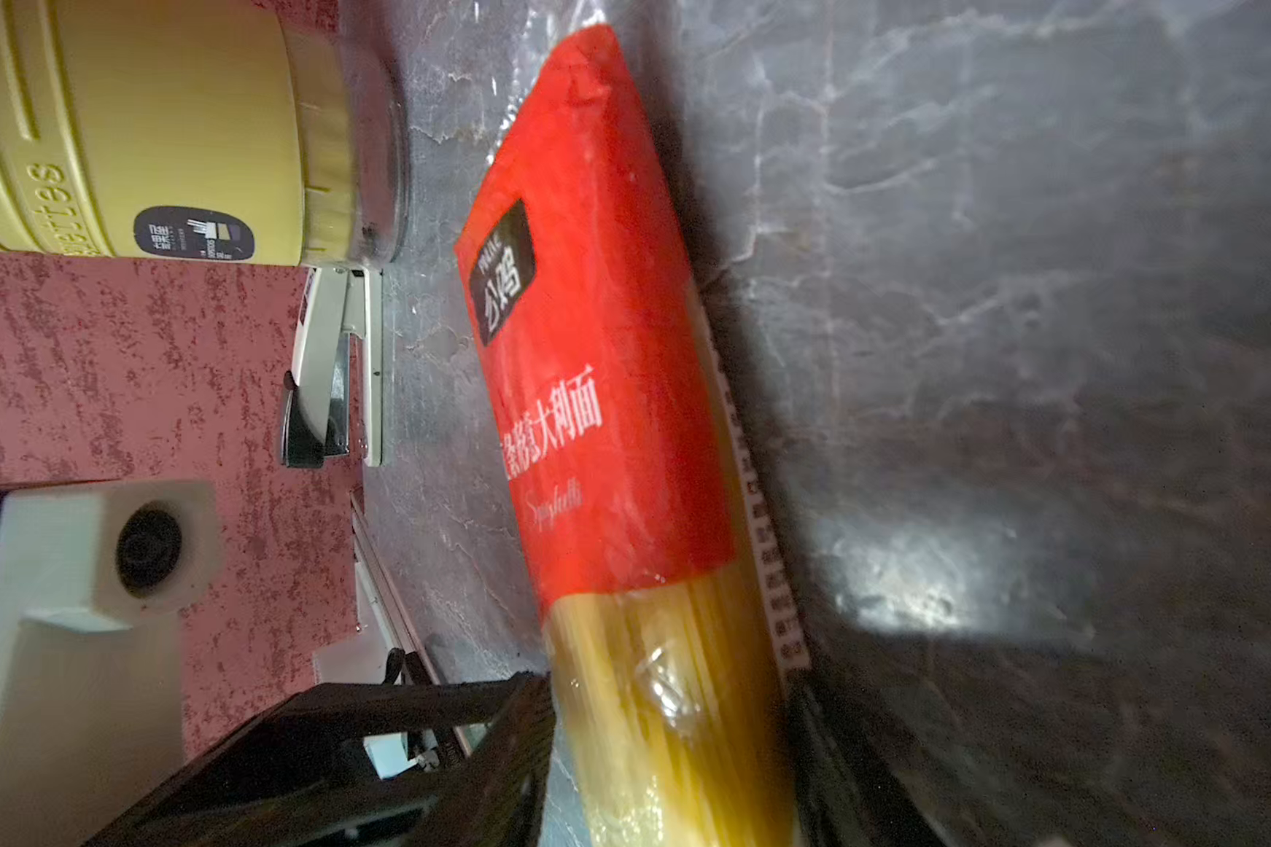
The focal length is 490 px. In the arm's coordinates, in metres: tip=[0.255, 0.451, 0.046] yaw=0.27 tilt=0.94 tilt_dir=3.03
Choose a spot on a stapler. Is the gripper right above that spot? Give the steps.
Stapler: at (343, 307)
Going straight down, the gripper lands at: (657, 705)
Offset right in the picture ≈ -0.311 m
Offset up in the picture ≈ 0.083 m
Picture right, in the arm's axes = (cos(yaw), sin(yaw)) = (cos(0.27), sin(0.27)) = (0.964, 0.267)
Picture up, in the arm's axes = (-sin(yaw), cos(yaw)) = (-0.267, 0.964)
Move = offset right * picture right + offset up * picture up = -0.311 * (0.964, 0.267) + 0.083 * (-0.267, 0.964) = (-0.322, -0.003) m
Goal = tip + move = (0.255, 0.451) + (-0.322, -0.003) = (-0.067, 0.448) m
Distance to move = sqrt((-0.322)^2 + (-0.003)^2) = 0.322 m
Lined up (within 0.02 m)? 0.322 >= 0.02, so no
